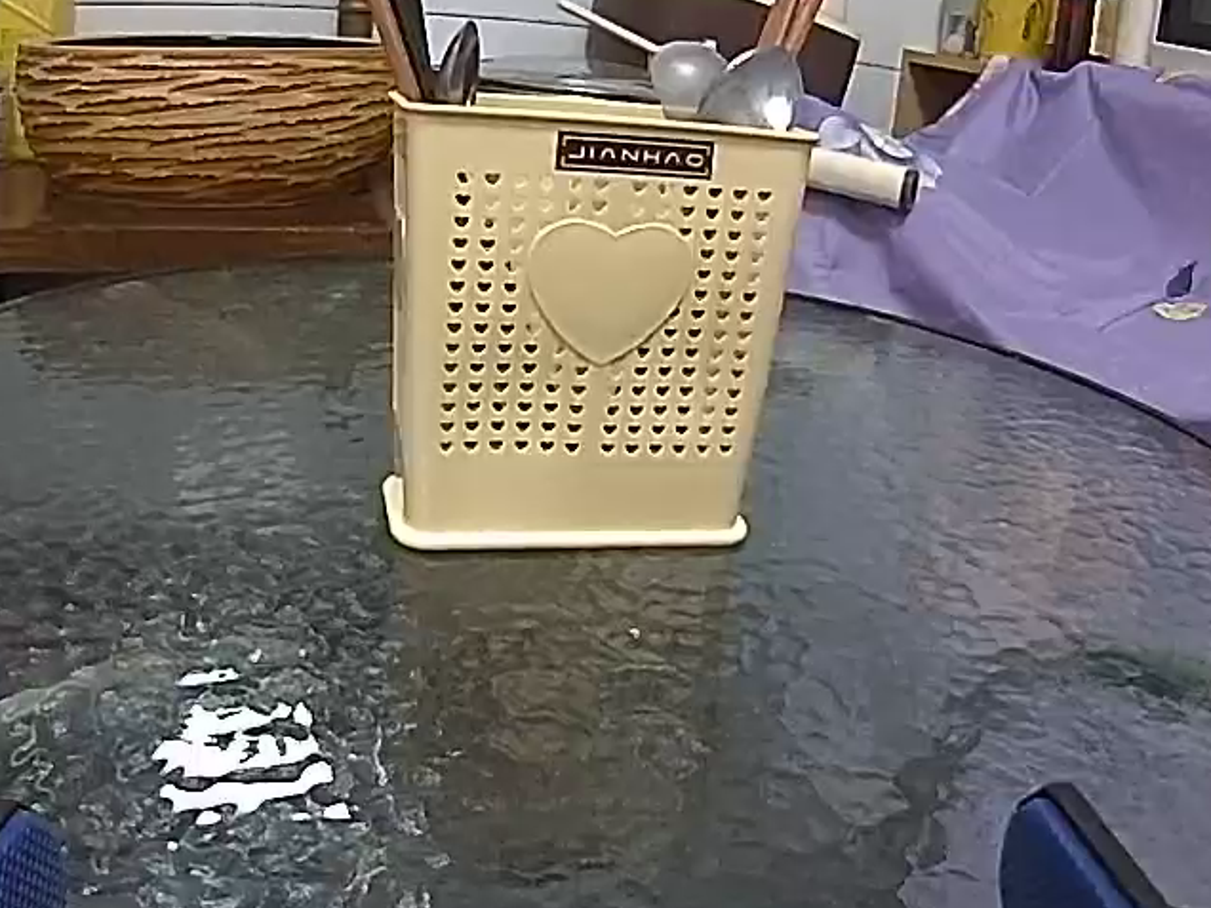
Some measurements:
1. Can you tell me if the purple flowered cloth at x=1114, y=252 is right or left of the wicker basket at x=174, y=115 in this shot?
1. right 2. left
1
2. If the robot picked up the purple flowered cloth at x=1114, y=252 and carried it over to the wicker basket at x=174, y=115, would it move up or down in the image?
1. up 2. down
1
3. With respect to the camera, is the cream perforated utensil holder at x=587, y=261 moved farther or closer when it's brought to the purple flowered cloth at x=1114, y=252?
1. closer 2. farther
2
4. Could you work out how the cream perforated utensil holder at x=587, y=261 must move to reach the wicker basket at x=174, y=115, in terms of the camera's left/right, up/down and forward/back?
1. 32 cm to the right / 22 cm up / 52 cm forward 2. 32 cm to the left / 22 cm down / 52 cm forward 3. 32 cm to the left / 22 cm up / 52 cm forward 4. 32 cm to the right / 22 cm down / 52 cm forward
3
5. With an aperture of 7.4 cm, is the gripper too narrow for the cream perforated utensil holder at x=587, y=261?
1. Yes 2. No
1
